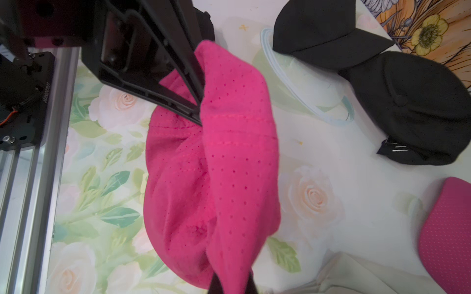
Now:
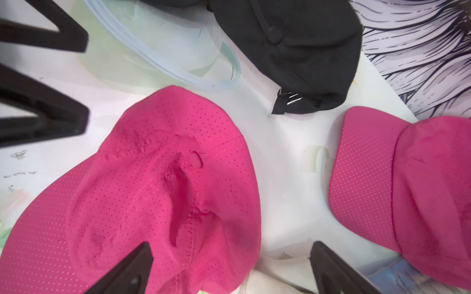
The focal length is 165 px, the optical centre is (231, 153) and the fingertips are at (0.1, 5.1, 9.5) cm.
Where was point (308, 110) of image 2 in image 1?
[412, 161]
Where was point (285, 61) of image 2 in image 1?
[403, 119]
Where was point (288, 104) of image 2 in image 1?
[393, 151]
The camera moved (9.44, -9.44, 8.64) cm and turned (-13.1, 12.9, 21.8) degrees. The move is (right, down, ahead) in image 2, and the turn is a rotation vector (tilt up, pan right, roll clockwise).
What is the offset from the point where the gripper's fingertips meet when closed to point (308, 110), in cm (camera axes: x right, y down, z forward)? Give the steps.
Same point in image 1: (412, 161)
Lens distortion: small, but non-square pixels can throw off triangulation
Depth by eye ≈ 20.7 cm
Right of the camera ≈ 9.8 cm
Down from the camera ≈ -5.0 cm
From the fingertips = (right, down, depth) − fingertips = (9.8, -5.0, 20.7) − (0.1, 5.1, 9.5) = (9.7, -10.1, 11.2) cm
Between the fingers? no
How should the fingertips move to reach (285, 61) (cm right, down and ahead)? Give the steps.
Same point in image 1: (403, 119)
Lens distortion: small
Without the rotation = (403, 119) rotated by (13.1, -12.9, -21.8) degrees = (325, 35)
Disparity in x = 325 − 285 = 40 px
Pixels from centre = 325 − 231 = 94 px
Depth = (focal length × move right − pixels from centre × move ahead) ÷ disparity = (165 × 9.44 − 94 × 8.64) ÷ 40 = (1557.6 − 812.16) ÷ 40 = 745.44 ÷ 40 = 18.6 cm
Right of the camera ≈ 6.2 cm
Down from the camera ≈ -9.6 cm
From the fingertips = (right, down, depth) − fingertips = (6.2, -9.6, 18.6) − (0.1, 5.1, 9.5) = (6.1, -14.7, 9.1) cm
Between the fingers? no
